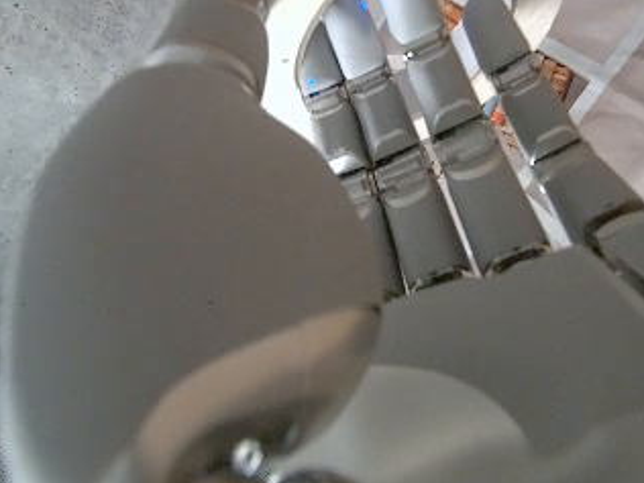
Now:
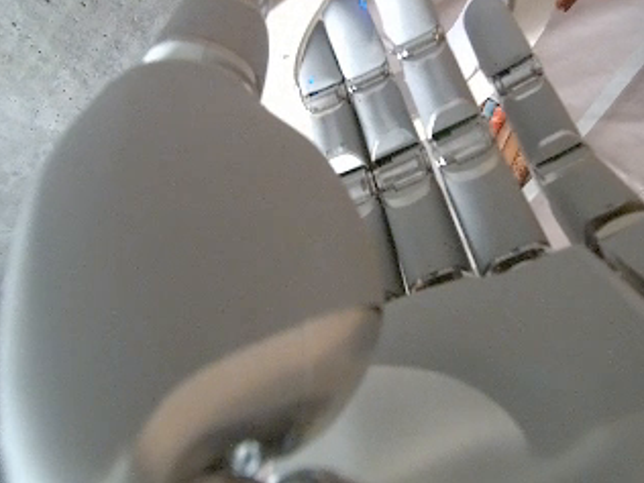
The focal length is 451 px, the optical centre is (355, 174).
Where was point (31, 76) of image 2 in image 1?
[43, 55]
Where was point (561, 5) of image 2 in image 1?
out of view
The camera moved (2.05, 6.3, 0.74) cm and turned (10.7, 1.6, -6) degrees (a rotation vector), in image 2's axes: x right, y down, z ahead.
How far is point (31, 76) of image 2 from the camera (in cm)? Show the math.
Match in image 1: (43, 55)
Lens distortion: small, but non-square pixels can throw off triangulation
Depth ≈ 86.2 cm
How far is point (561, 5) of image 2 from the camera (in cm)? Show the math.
Match in image 1: out of view, so can't triangulate
Depth ≈ 58.7 cm
